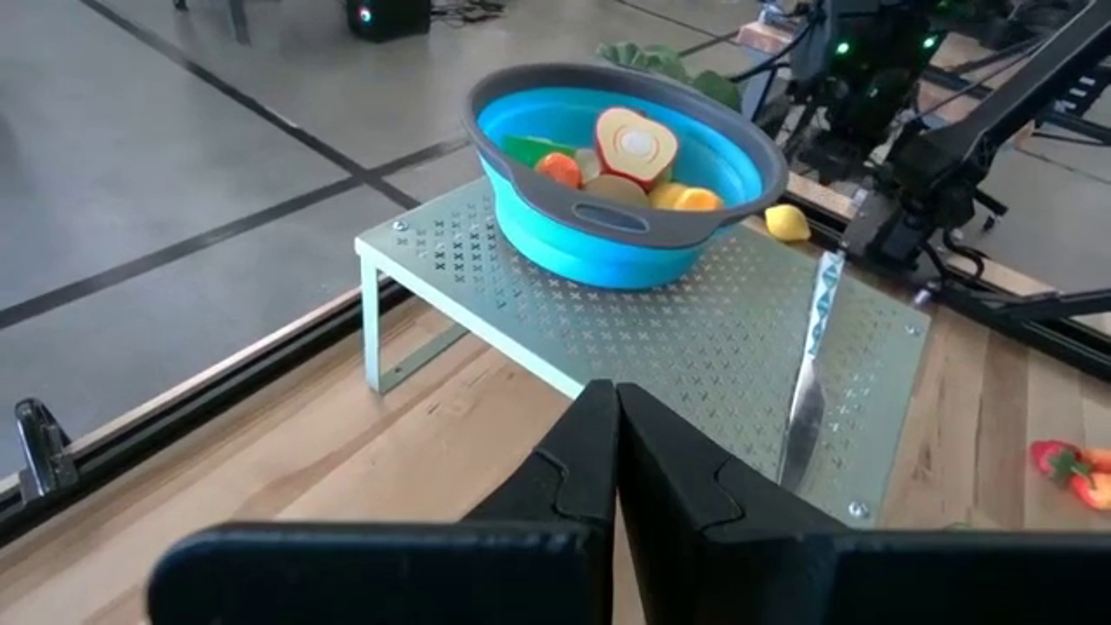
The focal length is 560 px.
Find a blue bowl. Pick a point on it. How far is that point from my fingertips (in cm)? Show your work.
Where the fingertips would meet: at (611, 415), depth ≈ 11.0 cm
Blue bowl: at (558, 103), depth ≈ 39.8 cm
Ahead = object depth - fingertip depth = 39.8 - 11.0 = 28.8 cm
Right of the fingertips ≈ -1.1 cm
Down from the fingertips ≈ -17.1 cm
Total distance = sqrt(ahead^2 + right^2 + down^2) = sqrt(28.8^2 + (-1.1)^2 + (-17.1)^2) = 33.5 cm
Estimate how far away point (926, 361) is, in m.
0.60
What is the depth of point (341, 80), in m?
2.84
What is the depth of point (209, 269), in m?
1.70
